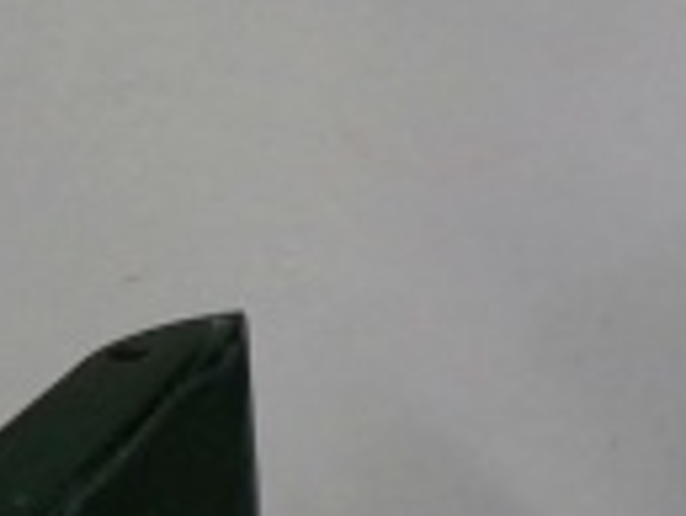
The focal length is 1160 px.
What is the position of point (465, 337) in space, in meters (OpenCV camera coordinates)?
(0.017, 0.011, 0.159)

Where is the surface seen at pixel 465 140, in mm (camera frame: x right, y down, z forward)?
(20, -19, 186)

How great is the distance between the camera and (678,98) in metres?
0.181

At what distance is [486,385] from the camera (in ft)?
0.503

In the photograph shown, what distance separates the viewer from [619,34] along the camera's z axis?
0.195 meters

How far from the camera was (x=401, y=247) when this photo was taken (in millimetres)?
173

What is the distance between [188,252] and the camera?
7.22 inches

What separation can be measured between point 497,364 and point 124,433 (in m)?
0.085

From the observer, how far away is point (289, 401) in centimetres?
15.9

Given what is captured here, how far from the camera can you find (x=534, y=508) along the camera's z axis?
0.457ft

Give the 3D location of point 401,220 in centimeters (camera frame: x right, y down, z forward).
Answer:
(0.9, -0.6, 17.7)

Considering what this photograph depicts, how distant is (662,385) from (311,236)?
60 millimetres

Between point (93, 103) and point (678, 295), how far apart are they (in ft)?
0.362

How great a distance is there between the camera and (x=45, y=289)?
18.5 centimetres

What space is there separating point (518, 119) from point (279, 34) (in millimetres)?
52

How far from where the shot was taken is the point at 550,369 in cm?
15.2
